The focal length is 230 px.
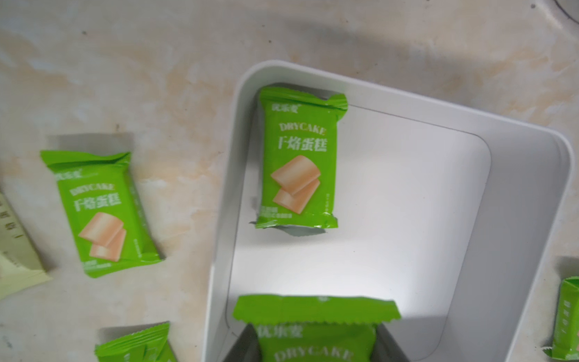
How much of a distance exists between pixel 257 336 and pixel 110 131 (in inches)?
6.42

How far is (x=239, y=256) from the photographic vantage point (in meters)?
0.175

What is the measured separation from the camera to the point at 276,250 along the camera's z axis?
174mm

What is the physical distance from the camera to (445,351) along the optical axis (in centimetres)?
17.2

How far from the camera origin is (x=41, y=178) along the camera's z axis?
0.558ft

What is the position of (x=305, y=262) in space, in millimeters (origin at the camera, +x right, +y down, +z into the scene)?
(13, 58, 173)

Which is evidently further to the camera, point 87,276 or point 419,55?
point 87,276

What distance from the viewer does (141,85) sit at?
0.529 ft

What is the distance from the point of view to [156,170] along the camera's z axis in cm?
16.9

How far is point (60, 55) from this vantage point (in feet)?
0.523

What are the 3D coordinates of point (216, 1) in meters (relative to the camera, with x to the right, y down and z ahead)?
(-0.045, -0.105, 0.154)

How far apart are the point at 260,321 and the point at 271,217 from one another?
0.245 feet

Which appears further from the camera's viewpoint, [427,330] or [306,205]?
[427,330]

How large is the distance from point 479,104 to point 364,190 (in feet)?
0.329

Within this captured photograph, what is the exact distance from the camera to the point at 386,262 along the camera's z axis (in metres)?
0.174

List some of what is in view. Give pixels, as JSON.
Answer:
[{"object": "green cookie packet", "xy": [315, 355]}]

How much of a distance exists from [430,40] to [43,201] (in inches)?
11.21
